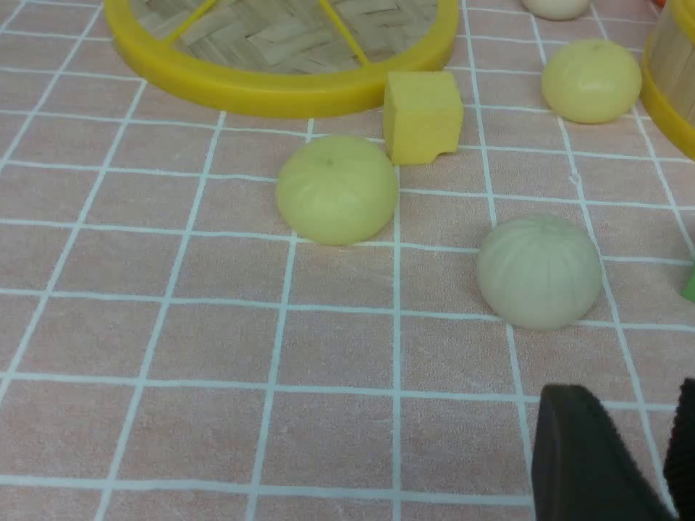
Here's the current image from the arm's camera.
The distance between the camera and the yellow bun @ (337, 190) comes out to twenty-nine centimetres.
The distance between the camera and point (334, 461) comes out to twenty-four centimetres.
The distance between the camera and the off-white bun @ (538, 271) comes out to twenty-seven centimetres.
